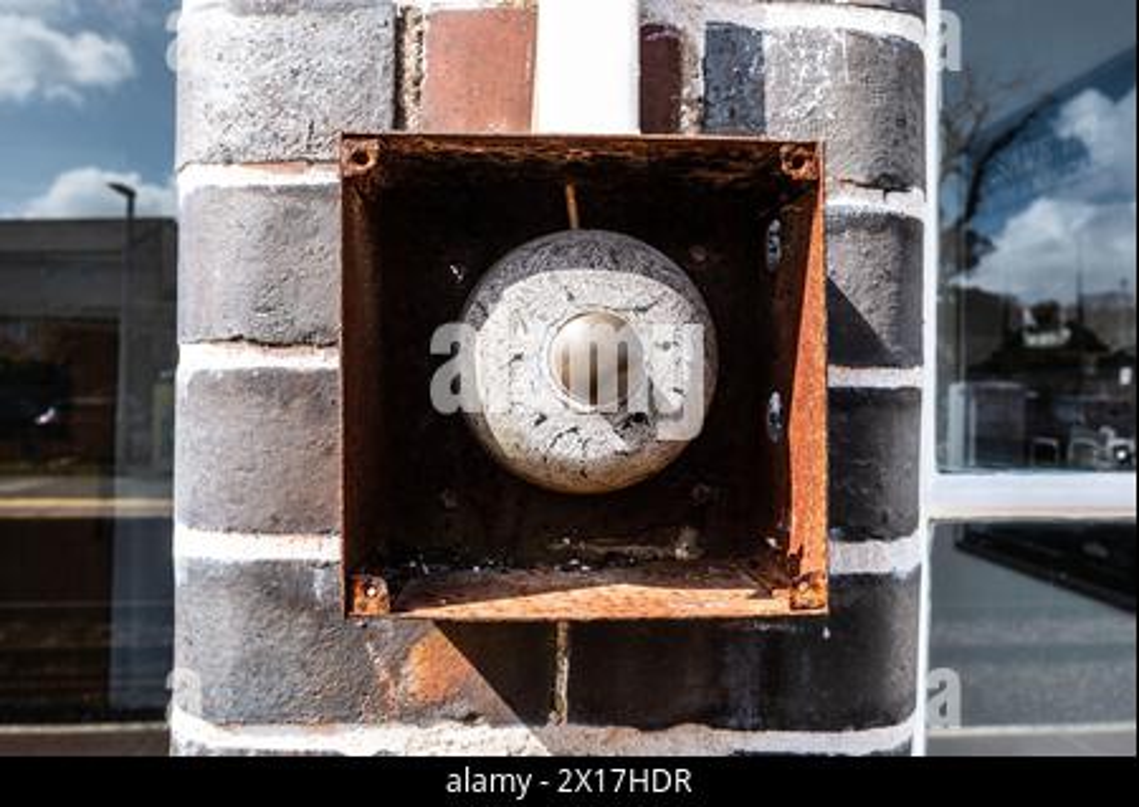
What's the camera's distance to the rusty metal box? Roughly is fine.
27 inches.
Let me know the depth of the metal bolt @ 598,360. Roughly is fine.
24 inches.
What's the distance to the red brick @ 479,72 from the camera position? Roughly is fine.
26 inches.
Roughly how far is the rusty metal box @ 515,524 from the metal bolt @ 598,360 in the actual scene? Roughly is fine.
4 inches.
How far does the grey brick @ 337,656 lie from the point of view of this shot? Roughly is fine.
26 inches.
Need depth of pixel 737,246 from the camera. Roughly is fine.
27 inches.
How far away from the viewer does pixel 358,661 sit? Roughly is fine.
26 inches.
